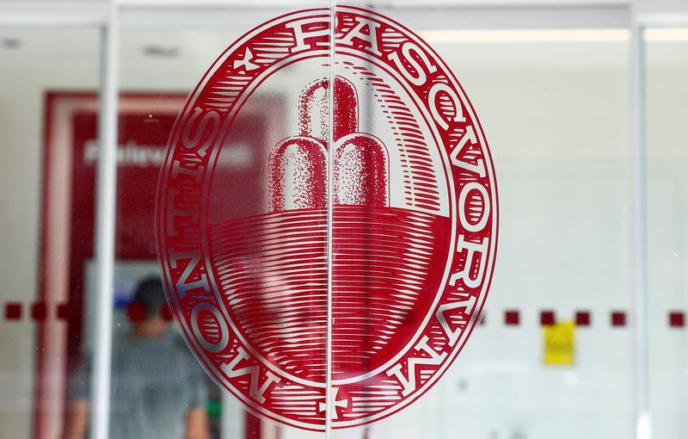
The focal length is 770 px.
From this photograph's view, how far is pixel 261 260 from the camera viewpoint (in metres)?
2.82

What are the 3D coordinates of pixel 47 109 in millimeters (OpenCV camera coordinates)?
(-1156, -428, 2990)

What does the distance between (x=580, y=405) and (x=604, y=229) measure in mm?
660

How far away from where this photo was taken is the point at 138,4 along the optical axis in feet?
9.63

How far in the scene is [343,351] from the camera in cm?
280

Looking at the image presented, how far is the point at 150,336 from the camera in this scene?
284cm

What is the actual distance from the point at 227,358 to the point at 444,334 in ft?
2.60

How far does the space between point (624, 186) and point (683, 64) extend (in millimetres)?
516

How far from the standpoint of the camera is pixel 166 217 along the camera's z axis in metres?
2.84

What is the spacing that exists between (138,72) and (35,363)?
1174mm

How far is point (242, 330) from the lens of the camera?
280 cm

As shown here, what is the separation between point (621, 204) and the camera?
2846 millimetres

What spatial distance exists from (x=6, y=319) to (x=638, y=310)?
93.9 inches

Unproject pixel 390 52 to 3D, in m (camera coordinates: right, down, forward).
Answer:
(0.17, -0.61, 2.82)

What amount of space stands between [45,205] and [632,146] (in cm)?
224

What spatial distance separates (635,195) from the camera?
2.86 m

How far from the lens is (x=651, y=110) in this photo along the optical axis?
288 cm

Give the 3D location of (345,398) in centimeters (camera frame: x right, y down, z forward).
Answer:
(0, 65, 278)
